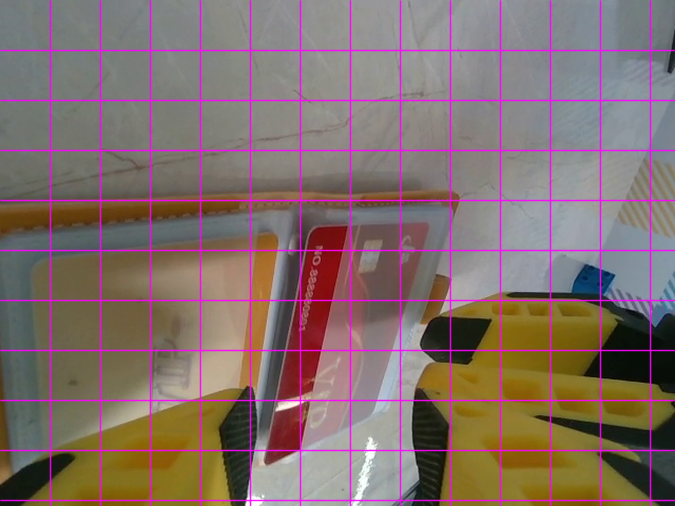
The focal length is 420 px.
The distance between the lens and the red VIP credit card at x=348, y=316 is 5 inches.
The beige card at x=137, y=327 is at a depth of 3 inches.
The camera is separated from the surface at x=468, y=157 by 7 inches.
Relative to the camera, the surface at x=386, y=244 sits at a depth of 5 inches.
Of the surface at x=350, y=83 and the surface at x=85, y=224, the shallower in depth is the surface at x=85, y=224.
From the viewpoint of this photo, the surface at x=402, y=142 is 6 inches away.
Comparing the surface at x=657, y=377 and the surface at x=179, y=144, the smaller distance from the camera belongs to the surface at x=179, y=144.
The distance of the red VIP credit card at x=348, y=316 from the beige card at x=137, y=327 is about 3 inches.
